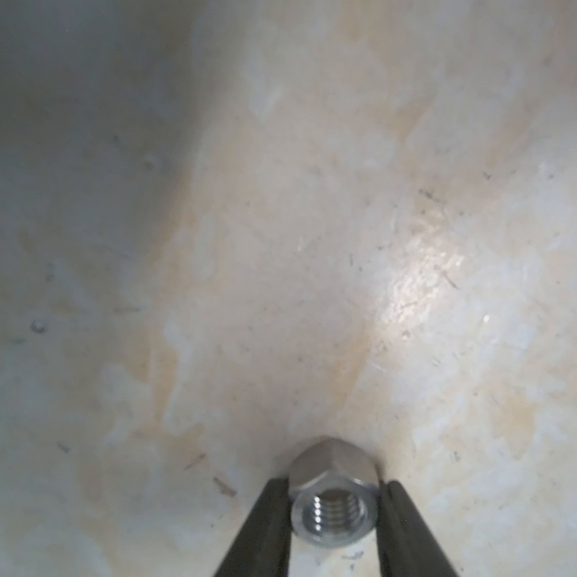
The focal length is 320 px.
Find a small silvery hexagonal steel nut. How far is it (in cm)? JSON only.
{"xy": [333, 482], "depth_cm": 8.0}
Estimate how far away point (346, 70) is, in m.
0.063
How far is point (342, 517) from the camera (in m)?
0.087
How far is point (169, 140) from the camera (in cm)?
6.4
